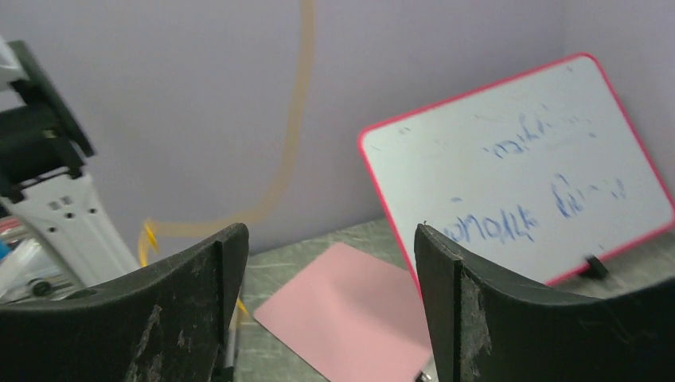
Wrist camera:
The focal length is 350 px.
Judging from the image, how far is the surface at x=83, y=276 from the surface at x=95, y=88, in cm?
about 35.4 cm
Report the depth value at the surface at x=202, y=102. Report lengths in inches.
about 23.1 in
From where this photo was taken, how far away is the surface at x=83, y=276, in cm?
about 33.6 cm
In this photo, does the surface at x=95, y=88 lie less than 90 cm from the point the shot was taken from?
yes
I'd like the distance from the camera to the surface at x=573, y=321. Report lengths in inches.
about 1.8 in
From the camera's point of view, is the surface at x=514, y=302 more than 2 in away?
yes
